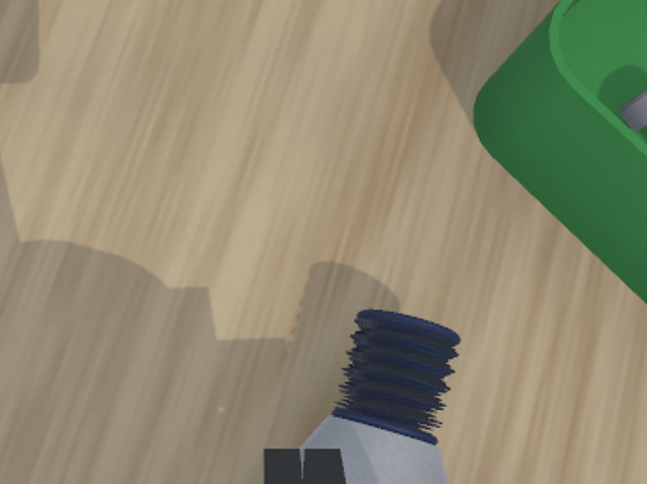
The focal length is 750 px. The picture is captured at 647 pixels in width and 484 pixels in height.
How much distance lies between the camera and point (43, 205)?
20.0cm

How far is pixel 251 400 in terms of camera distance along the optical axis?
199 mm

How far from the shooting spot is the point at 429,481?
0.529 ft

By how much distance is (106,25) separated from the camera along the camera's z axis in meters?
0.214

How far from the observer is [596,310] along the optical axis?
0.220m
